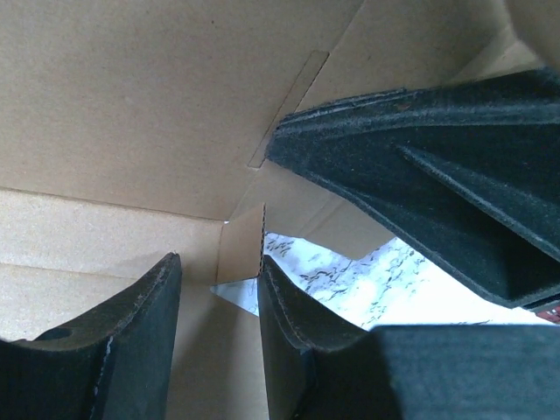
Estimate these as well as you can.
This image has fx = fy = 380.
Distance from the claw tips to the box at (69, 118) is estimated at 3 inches.
